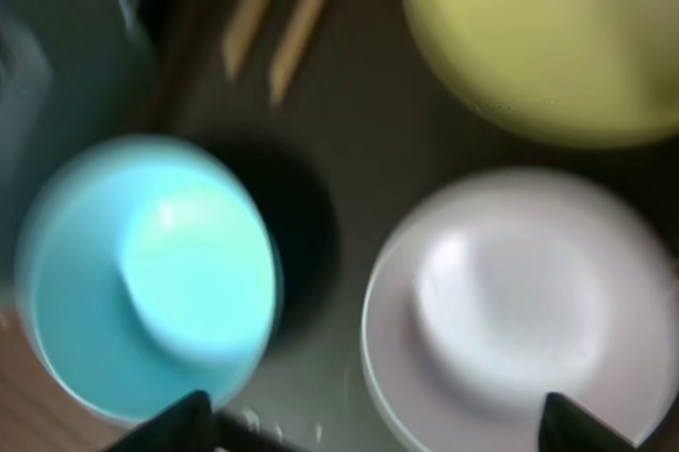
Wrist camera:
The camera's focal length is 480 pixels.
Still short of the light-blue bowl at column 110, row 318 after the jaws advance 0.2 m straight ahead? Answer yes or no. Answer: No.
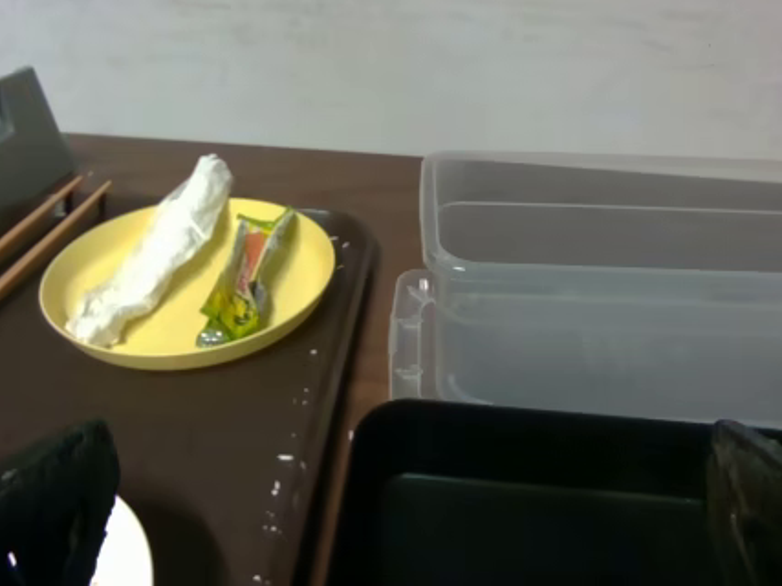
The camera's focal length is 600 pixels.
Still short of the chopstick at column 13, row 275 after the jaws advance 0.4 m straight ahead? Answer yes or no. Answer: No.
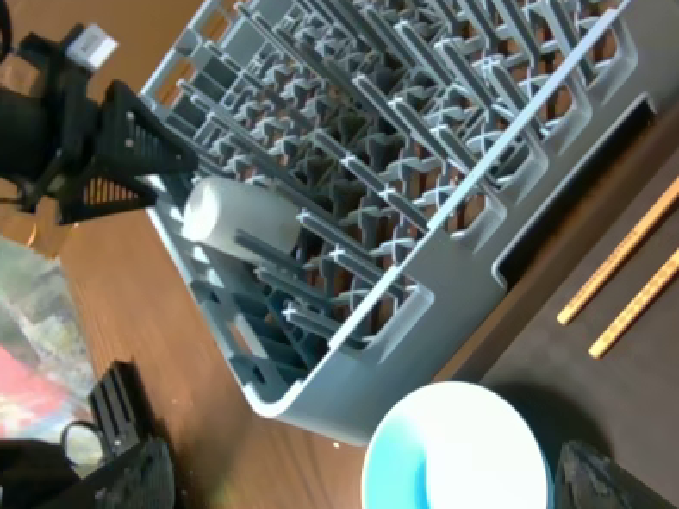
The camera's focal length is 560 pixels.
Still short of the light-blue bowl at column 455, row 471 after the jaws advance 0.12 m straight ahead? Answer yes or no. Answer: Yes.
